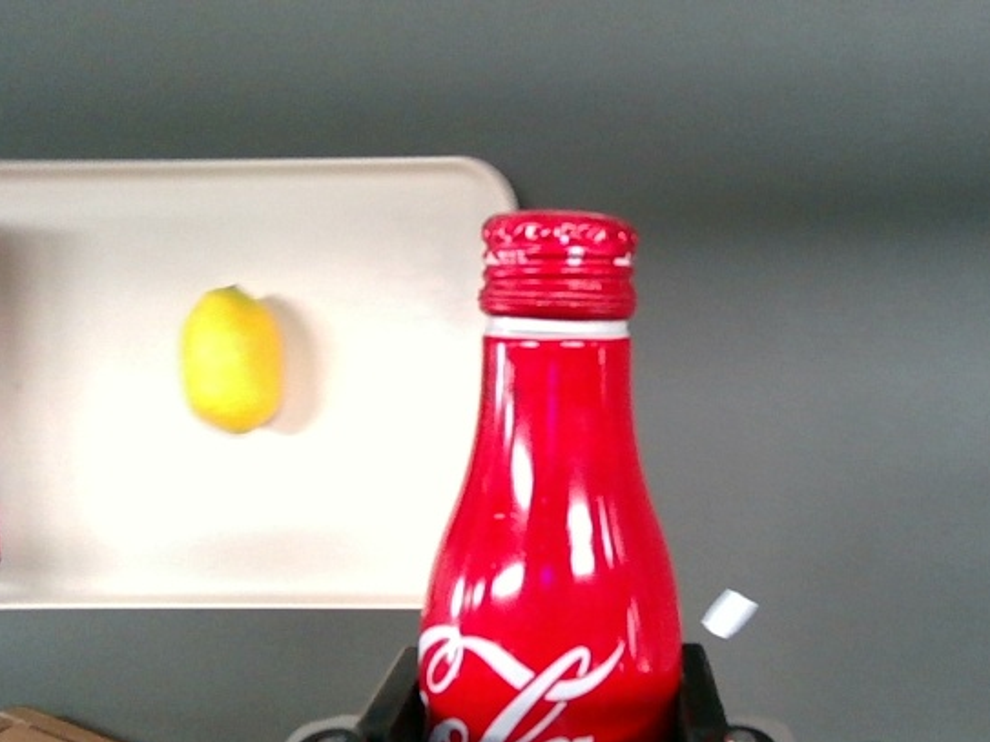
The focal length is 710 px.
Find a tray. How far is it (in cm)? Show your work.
Pixel: (132, 505)
Endpoints: (255, 161), (255, 606)
Size in the image = 606 - 161 = 445 px
Actual size: about 26.9 cm
Depth = focal length * actual size / size in the image = 710 * 26.9 / 445 = 42.9 cm
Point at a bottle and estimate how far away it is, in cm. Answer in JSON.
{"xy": [549, 642], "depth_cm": 11.1}
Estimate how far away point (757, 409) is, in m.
0.43
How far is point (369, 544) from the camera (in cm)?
43.0
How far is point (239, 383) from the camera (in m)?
0.37
